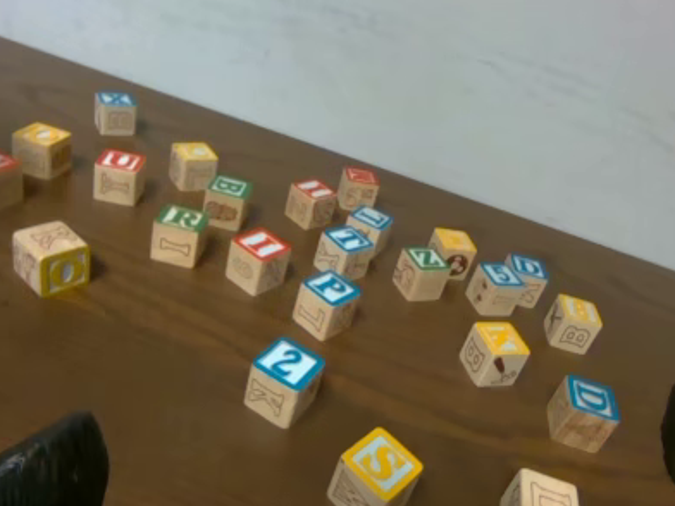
left or right for the cube near column 49, row 248
A) left B) right
Answer: A
distance gripper fingertips→the butterfly block near column 493, row 351?
A) 27.1 cm B) 16.2 cm
Answer: A
Forward gap along the approach axis between gripper tips and the cube near column 49, row 248?
A) 11.5 cm B) 3.3 cm C) 21.5 cm D) 6.2 cm
Answer: C
